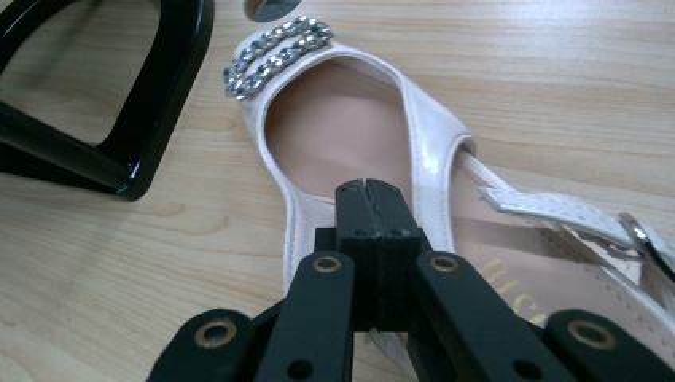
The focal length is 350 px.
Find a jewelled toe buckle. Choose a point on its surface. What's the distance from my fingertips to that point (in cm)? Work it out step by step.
Where the fingertips would meet: pixel (364, 210), depth ≈ 11.2 cm
Jewelled toe buckle: pixel (244, 83), depth ≈ 17.4 cm
Forward = object depth − fingertip depth = 17.4 − 11.2 = 6.2 cm
Right of the fingertips ≈ -5.5 cm
Down from the fingertips ≈ -6.1 cm
Total distance = √(forward² + right² + down²) = √(6.2² + (-5.5)² + (-6.1)²) = 10.3 cm
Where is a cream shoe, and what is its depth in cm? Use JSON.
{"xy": [346, 123], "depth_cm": 18.2}
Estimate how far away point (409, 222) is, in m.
0.09
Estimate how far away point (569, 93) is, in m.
0.16
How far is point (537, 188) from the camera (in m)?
0.15
